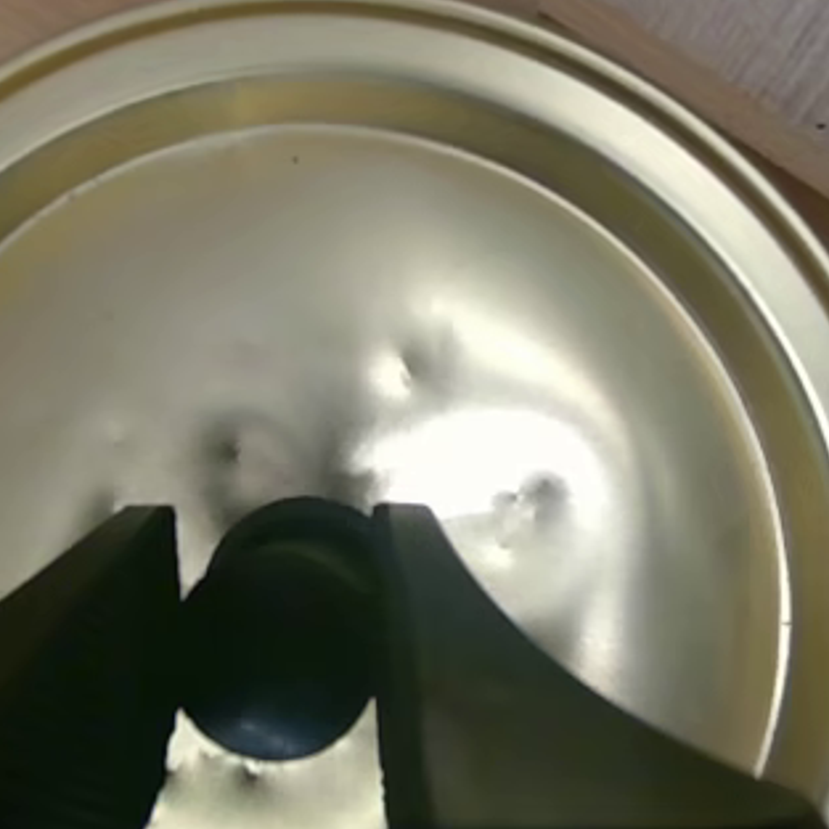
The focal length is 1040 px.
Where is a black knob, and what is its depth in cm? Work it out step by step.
Position in the image: (279, 647)
Opposite edges: (278, 501), (278, 761)
Span in the image = 761 - 501 = 260 px
True span ≈ 3.0 cm
Distance = focal length · true span / span in the image = 1040 · 3.0 / 260 = 12.0 cm
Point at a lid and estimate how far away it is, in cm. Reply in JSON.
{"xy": [395, 324], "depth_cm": 14.5}
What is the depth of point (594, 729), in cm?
6.8
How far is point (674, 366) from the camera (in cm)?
14.3
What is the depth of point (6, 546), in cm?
14.5
